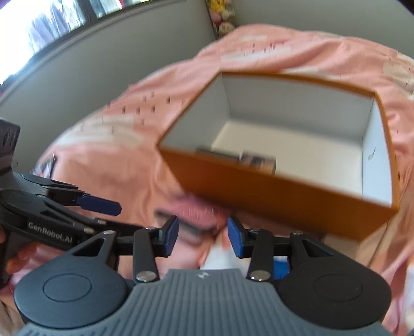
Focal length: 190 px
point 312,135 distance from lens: 325 mm
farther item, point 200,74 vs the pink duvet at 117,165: point 200,74
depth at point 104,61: 1064 mm
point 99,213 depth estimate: 233 mm
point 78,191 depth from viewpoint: 196 mm
